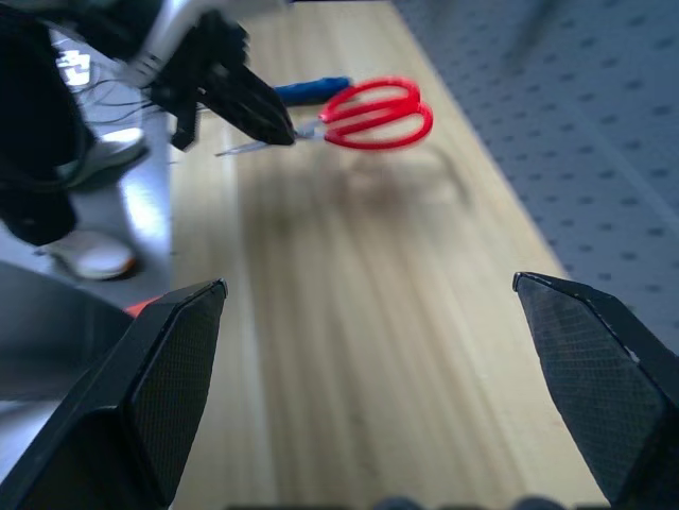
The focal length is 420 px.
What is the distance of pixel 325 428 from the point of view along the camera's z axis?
9.47 inches

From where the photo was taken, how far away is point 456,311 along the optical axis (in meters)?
0.29

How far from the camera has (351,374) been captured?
260 mm

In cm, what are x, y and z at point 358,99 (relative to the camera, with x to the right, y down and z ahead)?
(2.5, -15.7, 41.6)

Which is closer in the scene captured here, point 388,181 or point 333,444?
point 333,444

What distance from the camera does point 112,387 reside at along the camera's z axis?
0.06 m

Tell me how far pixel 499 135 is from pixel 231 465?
33.0cm

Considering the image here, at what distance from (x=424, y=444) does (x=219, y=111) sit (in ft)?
0.80

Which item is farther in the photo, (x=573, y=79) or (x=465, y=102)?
(x=465, y=102)

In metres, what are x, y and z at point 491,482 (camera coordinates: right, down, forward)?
(0.088, 0.126, 0.229)

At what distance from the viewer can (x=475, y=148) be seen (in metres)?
0.39

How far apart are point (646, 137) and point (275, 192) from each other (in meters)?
0.25

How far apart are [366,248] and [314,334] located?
8.0cm

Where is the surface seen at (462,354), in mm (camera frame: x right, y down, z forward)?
(84, 64, 271)

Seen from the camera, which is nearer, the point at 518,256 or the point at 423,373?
the point at 423,373

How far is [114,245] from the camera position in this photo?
3.387 ft

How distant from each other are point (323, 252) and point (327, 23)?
1.155 ft

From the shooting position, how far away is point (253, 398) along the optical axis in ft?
0.81

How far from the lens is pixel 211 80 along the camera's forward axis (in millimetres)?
251

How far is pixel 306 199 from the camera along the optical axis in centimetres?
34.2

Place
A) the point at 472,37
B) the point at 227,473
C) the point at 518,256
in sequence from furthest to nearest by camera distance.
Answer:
the point at 472,37, the point at 518,256, the point at 227,473

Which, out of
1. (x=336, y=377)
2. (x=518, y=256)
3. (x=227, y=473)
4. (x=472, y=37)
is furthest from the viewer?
(x=472, y=37)

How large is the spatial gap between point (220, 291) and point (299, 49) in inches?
17.73
